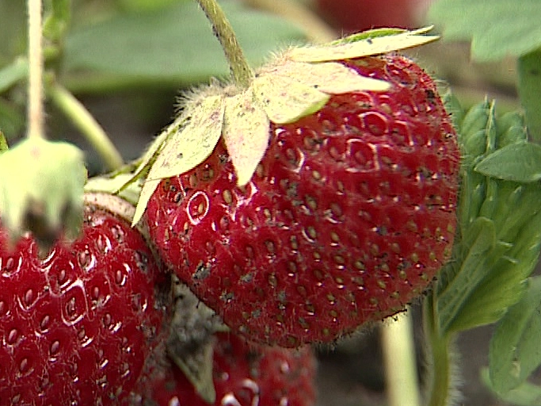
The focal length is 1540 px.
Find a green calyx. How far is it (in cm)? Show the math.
Position in the image: (263, 106)
Endpoints: (135, 173), (433, 36)
Apparent size = √((433 − 135)² + (173 − 36)²) = 328 px
Physical size ≈ 3.5 cm
Depth = focal length × physical size ÷ apparent size = 1540 × 3.5 ÷ 328 = 16.4 cm
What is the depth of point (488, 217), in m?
0.170
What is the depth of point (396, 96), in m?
0.164
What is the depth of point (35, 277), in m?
0.163
